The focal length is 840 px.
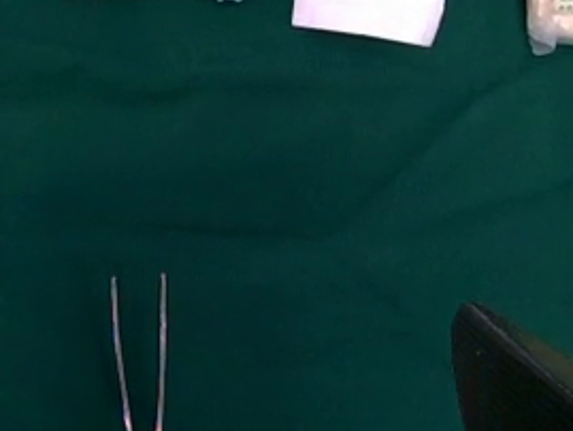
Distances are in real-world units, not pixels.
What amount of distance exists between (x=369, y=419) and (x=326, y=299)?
47 millimetres

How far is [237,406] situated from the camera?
281 millimetres

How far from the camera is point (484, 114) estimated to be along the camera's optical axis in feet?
1.00

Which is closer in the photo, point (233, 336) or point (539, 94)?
point (233, 336)

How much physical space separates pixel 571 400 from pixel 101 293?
190mm

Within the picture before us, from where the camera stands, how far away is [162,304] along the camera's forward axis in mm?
270

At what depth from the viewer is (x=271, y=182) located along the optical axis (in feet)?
0.92

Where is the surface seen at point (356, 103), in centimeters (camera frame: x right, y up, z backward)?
(2.4, 3.8, -28.8)

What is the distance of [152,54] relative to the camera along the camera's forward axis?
26.3cm

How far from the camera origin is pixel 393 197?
0.969 ft

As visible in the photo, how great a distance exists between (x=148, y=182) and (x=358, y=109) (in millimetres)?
77

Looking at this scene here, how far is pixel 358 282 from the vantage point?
29.3cm

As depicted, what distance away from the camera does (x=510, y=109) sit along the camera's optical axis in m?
0.31

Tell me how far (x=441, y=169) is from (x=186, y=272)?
0.324 feet

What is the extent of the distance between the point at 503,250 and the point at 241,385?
109 mm

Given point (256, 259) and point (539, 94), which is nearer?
point (256, 259)

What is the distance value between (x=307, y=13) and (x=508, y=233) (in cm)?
11.0

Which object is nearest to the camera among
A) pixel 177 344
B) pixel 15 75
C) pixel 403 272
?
pixel 15 75

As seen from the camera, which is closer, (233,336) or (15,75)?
(15,75)

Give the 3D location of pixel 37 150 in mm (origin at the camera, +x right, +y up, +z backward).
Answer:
(-77, 20, -254)

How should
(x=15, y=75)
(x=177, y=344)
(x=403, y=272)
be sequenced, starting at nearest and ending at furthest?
(x=15, y=75) → (x=177, y=344) → (x=403, y=272)

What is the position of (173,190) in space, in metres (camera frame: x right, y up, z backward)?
(-0.037, 0.008, -0.269)

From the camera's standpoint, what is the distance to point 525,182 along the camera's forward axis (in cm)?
31.2
